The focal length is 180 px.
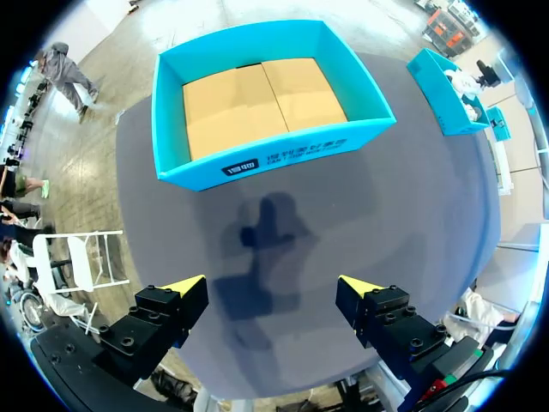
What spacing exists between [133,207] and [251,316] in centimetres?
37.4

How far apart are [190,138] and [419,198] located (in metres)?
0.57

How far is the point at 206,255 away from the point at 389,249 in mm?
409

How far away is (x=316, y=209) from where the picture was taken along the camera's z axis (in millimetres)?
353

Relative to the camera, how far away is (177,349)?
1.111ft

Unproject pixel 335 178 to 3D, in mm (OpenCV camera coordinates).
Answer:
(130, -66, 355)

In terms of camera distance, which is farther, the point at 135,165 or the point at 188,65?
the point at 135,165

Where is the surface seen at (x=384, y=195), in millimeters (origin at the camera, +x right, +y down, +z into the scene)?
(255, -34, 358)

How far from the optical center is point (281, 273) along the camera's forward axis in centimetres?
34.9

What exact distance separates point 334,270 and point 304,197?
0.17 metres

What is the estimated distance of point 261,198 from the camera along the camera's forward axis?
13.79 inches

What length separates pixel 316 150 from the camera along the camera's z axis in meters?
0.30

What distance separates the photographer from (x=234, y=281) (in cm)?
34.6

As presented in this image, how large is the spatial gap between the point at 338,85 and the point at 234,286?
496 millimetres

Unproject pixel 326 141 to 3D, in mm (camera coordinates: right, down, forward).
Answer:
(82, -106, 258)

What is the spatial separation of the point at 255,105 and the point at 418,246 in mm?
535

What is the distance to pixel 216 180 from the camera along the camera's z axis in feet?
1.01

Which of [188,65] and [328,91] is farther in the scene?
[328,91]

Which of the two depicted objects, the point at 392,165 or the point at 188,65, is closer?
the point at 188,65

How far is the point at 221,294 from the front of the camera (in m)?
0.34

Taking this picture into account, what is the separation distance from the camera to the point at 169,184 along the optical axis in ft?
1.13
